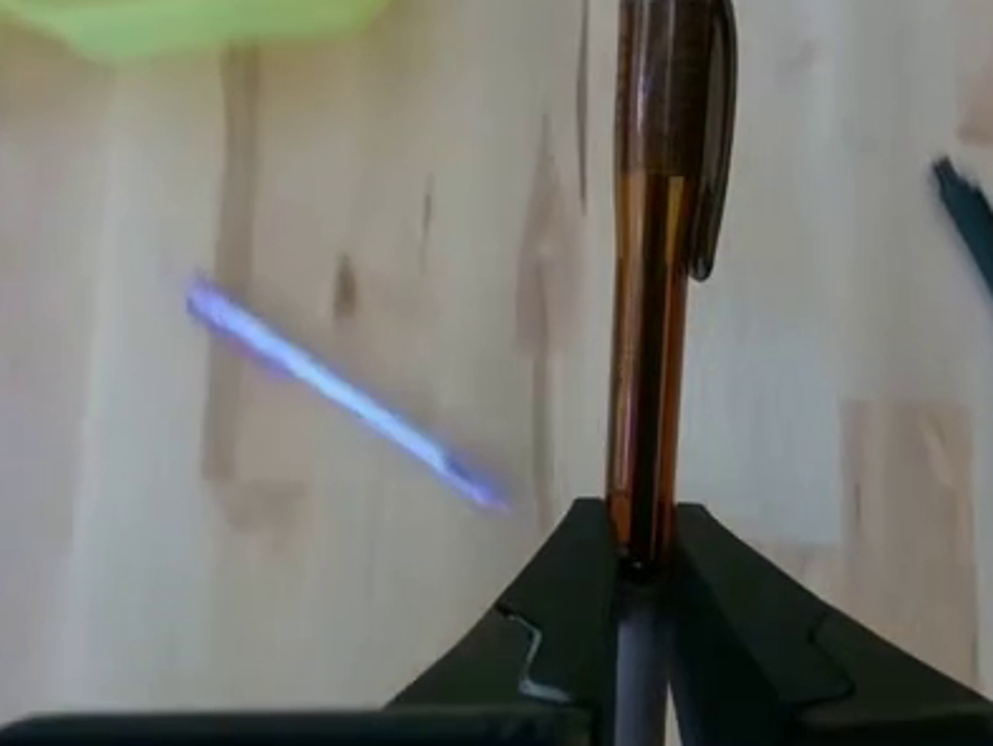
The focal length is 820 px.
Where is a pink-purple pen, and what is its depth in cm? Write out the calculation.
Pixel: (344, 394)
Edges: (186, 288), (502, 505)
Size in the image = √((502 - 186)² + (505 - 288)²) = 383 px
Physical size ≈ 13.4 cm
Depth = focal length × physical size / size in the image = 820 × 13.4 / 383 = 28.7 cm
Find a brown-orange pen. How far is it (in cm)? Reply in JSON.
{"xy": [651, 215], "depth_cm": 9.6}
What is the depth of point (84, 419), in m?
0.284
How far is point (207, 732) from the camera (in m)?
0.035
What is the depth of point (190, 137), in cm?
29.5
